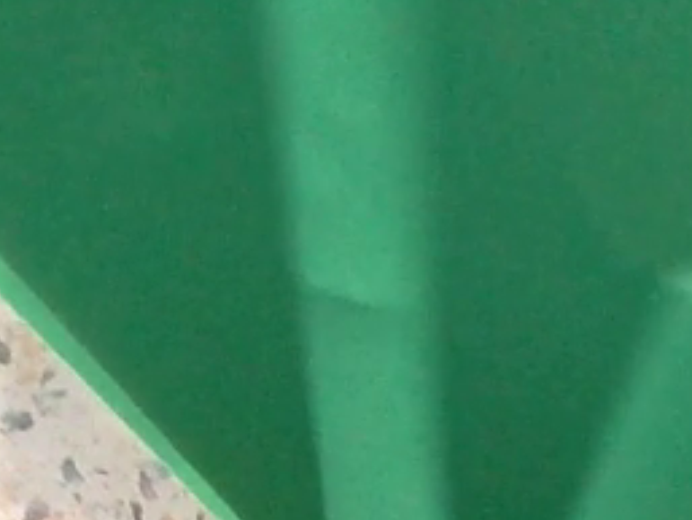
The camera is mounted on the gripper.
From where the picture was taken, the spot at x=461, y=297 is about 9.9 cm away.
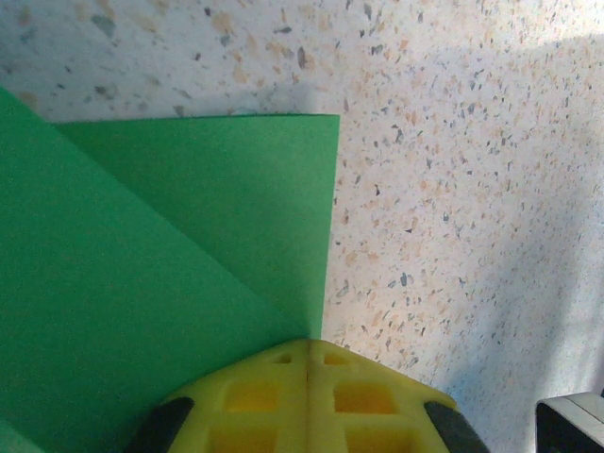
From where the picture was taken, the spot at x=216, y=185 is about 6.4 cm away.
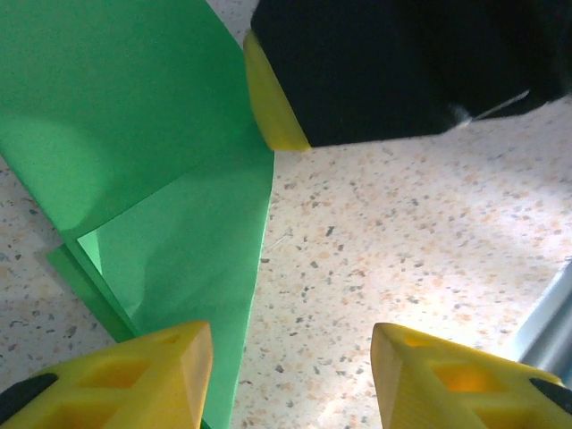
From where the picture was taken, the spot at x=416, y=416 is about 6.3 cm away.
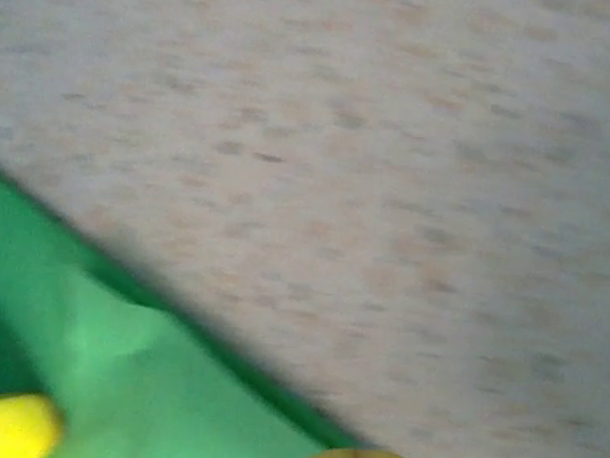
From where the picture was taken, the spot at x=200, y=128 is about 14.7 cm away.
